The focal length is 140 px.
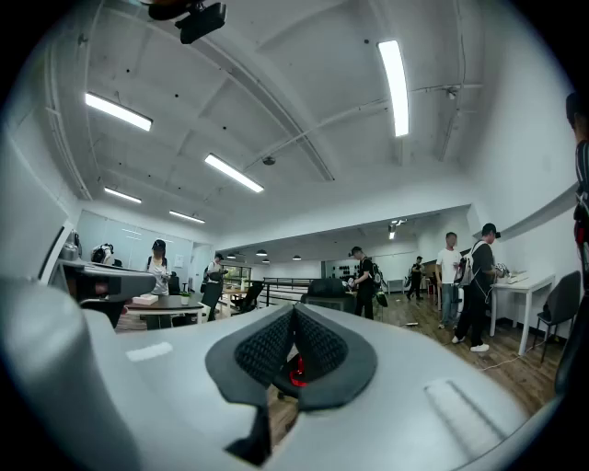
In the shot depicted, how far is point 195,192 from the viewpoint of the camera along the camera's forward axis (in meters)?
3.98

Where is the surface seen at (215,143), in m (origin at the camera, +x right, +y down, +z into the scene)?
(-1.619, -1.933, 2.333)

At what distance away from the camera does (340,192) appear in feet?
9.82

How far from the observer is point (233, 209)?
204.43 inches

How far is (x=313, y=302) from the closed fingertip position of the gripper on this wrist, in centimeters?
128.2

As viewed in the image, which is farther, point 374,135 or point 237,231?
point 237,231

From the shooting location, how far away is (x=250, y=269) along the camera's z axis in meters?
5.58

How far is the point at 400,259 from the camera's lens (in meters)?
4.60

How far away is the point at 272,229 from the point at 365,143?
121.11 inches

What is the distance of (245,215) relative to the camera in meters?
4.89

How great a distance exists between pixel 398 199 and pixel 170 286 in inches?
254.11

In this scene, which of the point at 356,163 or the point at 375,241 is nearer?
the point at 356,163

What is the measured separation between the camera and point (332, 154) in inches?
100.20

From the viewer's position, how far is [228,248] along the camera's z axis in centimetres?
516.9

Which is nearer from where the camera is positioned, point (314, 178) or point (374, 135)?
point (374, 135)

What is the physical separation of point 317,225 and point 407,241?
4.16 meters

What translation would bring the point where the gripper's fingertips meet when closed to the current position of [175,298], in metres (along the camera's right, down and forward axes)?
(-1.622, 0.797, 1.362)

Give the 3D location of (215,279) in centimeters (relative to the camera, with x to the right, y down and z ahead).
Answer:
(-121.7, 66.2, 194.5)

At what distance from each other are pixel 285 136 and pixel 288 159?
1.903ft

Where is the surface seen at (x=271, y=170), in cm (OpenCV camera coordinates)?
(-56.6, -160.7, 317.8)

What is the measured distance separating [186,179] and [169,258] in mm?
2873

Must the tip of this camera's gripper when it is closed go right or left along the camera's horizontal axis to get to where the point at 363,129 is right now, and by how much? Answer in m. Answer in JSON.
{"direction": "right", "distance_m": 1.195}

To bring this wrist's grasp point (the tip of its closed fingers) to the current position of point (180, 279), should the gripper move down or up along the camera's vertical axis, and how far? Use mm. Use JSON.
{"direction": "down", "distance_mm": 1536}

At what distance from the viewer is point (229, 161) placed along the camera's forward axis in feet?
9.39

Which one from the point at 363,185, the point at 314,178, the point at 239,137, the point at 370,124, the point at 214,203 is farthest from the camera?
the point at 214,203

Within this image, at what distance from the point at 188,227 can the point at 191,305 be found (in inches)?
184.44

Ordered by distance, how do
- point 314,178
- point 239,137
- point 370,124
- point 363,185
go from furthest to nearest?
1. point 314,178
2. point 363,185
3. point 239,137
4. point 370,124
